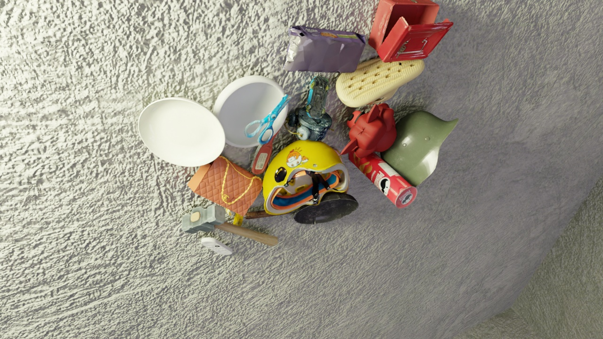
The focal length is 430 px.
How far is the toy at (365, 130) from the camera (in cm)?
115.5
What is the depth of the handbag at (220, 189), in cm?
108.9
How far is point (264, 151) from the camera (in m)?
1.08
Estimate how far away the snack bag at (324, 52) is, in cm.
98.9
